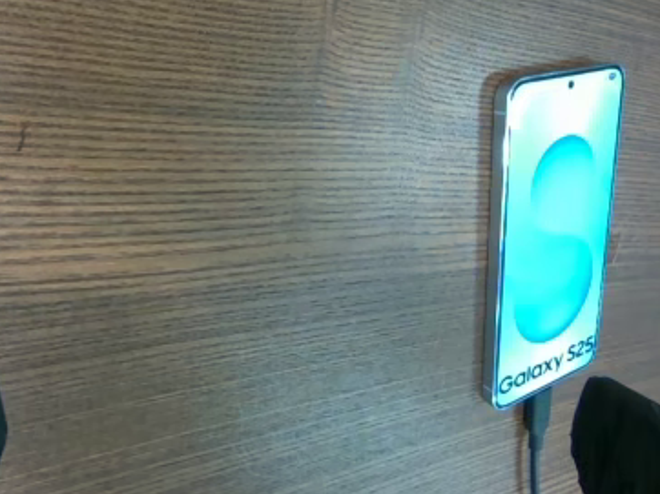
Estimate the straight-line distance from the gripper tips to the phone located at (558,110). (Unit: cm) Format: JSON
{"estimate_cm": 18.4}
